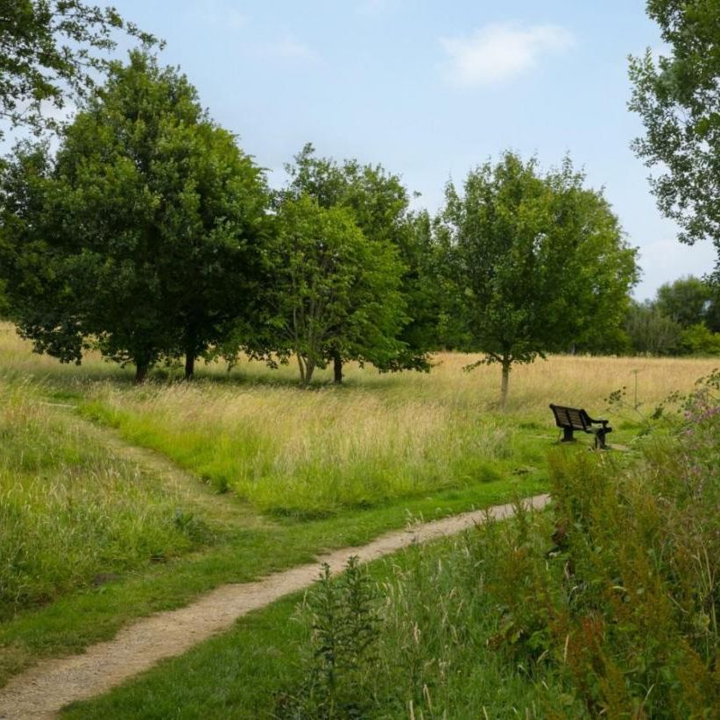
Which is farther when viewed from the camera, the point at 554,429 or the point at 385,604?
the point at 554,429

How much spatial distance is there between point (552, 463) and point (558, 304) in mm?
15409

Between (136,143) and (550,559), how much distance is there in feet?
69.2

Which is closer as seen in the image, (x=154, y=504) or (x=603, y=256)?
(x=154, y=504)

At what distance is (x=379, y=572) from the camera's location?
26.2 feet

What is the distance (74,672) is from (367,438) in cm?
829

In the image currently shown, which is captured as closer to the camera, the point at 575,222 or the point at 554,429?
the point at 554,429

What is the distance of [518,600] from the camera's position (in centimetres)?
523

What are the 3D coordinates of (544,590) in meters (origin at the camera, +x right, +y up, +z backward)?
(1.17, -1.46, -4.98)

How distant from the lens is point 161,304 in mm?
23891

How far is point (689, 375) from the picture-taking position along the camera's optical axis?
98.1 ft

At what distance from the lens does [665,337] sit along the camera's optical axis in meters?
68.4

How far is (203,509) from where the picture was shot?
11.0 meters

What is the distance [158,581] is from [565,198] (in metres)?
19.8

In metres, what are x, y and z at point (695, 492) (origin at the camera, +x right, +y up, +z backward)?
(2.48, -0.98, -5.81)

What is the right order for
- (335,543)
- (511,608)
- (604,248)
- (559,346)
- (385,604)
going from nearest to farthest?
(511,608), (385,604), (335,543), (559,346), (604,248)

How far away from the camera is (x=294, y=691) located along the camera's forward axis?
517 centimetres

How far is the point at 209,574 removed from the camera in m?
8.35

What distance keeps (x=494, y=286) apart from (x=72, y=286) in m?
11.9

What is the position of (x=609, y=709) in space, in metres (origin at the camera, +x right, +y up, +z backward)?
(1.03, -1.45, -3.25)

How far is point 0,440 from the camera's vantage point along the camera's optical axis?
12.9 meters

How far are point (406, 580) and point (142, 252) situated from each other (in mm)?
19068

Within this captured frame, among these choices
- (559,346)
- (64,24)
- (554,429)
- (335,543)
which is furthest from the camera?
(559,346)
